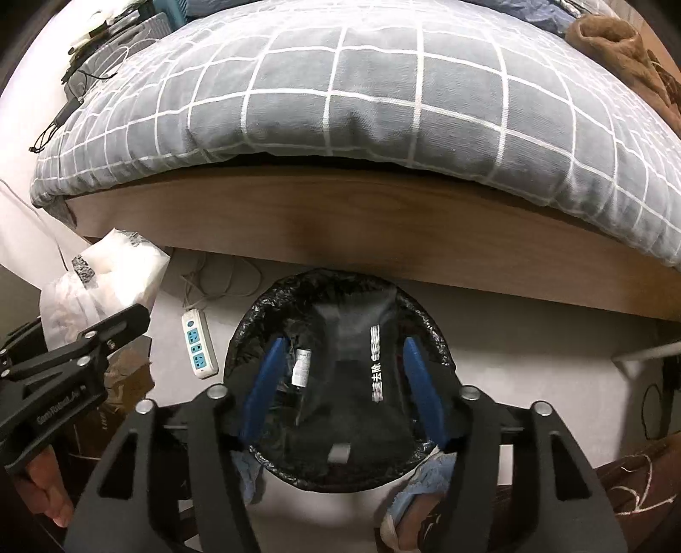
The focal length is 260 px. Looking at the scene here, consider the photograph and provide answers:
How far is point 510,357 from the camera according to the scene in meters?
0.501

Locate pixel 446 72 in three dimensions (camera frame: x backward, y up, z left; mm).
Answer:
(-102, 110, -54)

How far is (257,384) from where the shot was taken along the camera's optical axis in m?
0.085

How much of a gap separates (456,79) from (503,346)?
57.4cm

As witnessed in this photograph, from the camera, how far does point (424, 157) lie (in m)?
0.132

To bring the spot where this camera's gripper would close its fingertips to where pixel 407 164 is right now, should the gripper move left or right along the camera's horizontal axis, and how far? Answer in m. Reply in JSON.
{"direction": "right", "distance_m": 0.035}

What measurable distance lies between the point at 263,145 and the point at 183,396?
649mm

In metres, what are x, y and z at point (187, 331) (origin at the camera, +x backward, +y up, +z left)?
(-0.558, -0.135, 0.396)

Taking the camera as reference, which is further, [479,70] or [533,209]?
[533,209]

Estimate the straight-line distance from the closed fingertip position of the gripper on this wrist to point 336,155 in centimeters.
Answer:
11.3

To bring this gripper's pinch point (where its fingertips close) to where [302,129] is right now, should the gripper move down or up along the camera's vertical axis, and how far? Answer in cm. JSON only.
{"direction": "up", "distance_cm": 11.8}

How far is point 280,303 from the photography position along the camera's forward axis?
33.5 centimetres

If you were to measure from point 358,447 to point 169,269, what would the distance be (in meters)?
0.704

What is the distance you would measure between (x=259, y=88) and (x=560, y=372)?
0.770 m

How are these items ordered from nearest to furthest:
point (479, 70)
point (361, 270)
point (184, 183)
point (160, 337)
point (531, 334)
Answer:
1. point (479, 70)
2. point (184, 183)
3. point (361, 270)
4. point (531, 334)
5. point (160, 337)

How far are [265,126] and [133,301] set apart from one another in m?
0.128

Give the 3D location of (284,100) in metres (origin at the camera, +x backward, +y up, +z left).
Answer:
(-0.118, 0.098, 0.035)

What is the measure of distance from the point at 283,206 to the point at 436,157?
148 mm

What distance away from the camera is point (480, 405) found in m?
0.067

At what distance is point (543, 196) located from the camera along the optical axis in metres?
0.126

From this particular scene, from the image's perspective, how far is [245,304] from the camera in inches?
23.77

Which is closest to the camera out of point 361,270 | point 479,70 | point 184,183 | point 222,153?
point 479,70

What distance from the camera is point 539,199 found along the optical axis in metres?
0.130

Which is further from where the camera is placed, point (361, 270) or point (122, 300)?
point (361, 270)

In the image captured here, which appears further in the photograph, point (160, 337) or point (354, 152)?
point (160, 337)

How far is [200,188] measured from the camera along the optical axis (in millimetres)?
215

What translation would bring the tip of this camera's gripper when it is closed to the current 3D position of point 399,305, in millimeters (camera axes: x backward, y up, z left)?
(-194, 1, -66)
